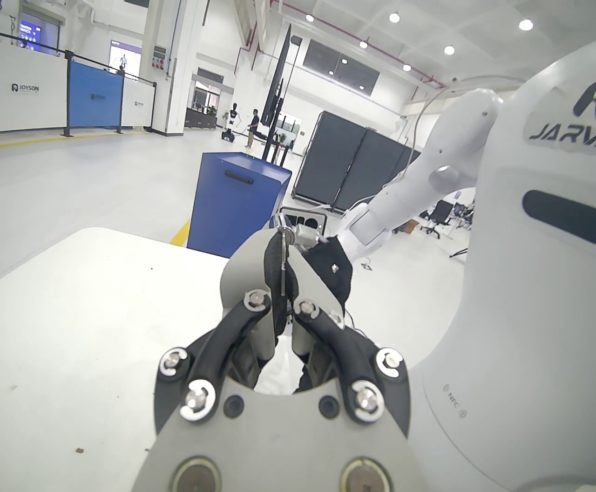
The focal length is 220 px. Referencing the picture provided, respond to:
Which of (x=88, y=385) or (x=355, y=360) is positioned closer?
(x=355, y=360)

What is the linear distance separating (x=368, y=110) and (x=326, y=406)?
7449 millimetres

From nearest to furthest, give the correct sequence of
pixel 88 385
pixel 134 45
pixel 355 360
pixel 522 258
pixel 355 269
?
pixel 355 360, pixel 522 258, pixel 88 385, pixel 355 269, pixel 134 45

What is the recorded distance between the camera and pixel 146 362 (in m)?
0.365

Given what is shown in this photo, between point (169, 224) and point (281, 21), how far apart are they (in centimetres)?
695.1

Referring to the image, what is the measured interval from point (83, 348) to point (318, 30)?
310.94 inches

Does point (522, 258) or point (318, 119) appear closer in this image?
point (522, 258)

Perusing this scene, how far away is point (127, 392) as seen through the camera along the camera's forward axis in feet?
1.037

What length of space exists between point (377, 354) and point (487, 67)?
7.057 m

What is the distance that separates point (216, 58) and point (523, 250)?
800.4 centimetres

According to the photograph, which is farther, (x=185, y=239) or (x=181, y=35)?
(x=181, y=35)

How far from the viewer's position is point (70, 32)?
3.681 m

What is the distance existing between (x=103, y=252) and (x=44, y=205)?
1.794m

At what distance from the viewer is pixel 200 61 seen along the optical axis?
5862 mm

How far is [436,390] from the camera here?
275mm

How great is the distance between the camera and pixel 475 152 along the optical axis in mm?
316

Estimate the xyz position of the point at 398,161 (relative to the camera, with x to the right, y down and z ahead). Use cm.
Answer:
(189.6, -146.0, 363.8)

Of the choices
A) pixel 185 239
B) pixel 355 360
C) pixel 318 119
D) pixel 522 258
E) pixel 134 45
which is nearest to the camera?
pixel 355 360

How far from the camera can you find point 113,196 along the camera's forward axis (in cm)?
208.2

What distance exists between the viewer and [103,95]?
345.2cm

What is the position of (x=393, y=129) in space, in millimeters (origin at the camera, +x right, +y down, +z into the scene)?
(3067, -3405, 6146)

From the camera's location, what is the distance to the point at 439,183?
376 mm

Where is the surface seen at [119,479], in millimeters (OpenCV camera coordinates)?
(-195, 270, 231)
